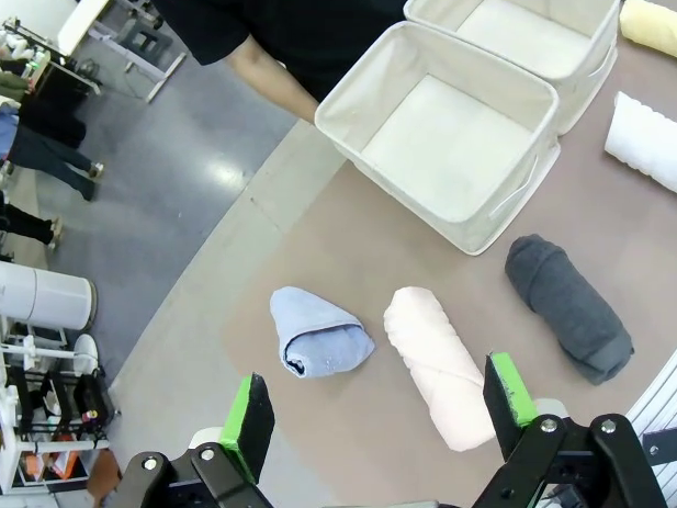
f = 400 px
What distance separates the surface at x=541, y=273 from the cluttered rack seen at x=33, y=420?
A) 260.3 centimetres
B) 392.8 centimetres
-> A
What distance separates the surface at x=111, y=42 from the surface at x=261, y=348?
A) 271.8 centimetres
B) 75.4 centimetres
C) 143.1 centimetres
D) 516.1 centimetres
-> A
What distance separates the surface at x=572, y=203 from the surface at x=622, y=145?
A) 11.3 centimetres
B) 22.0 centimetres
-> A
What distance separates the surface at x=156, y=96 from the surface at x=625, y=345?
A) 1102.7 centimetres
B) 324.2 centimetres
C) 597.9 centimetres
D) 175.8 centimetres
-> B
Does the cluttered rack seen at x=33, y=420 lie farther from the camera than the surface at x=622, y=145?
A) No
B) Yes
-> B
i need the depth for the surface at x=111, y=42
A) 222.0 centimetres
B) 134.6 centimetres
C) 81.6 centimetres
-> A
